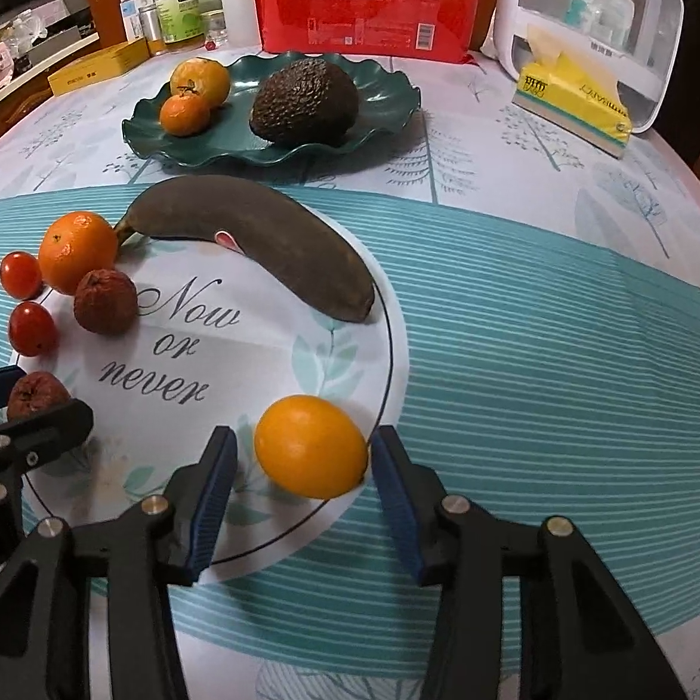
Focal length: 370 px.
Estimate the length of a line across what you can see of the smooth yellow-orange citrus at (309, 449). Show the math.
Real size ≈ 3.3 cm
Edges: (298, 496), (323, 399)
Size in pixels = √((323 - 298)² + (496 - 399)²) = 100 px
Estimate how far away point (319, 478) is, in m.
0.108
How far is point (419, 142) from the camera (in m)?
0.233
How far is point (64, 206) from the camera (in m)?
0.225
